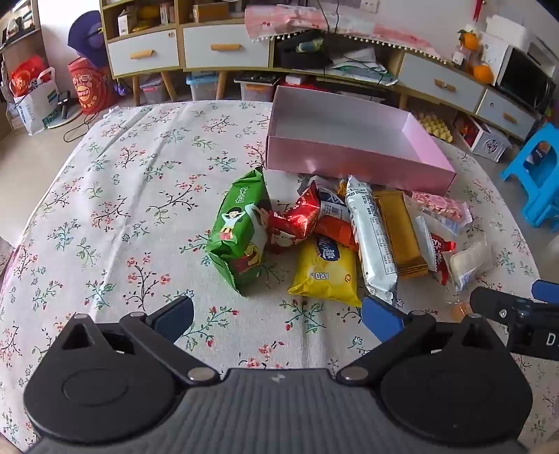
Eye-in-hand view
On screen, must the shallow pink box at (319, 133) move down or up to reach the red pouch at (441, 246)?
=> down
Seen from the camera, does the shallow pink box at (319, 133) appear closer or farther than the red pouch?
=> farther
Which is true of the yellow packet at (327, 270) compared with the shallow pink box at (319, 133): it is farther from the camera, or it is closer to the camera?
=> closer
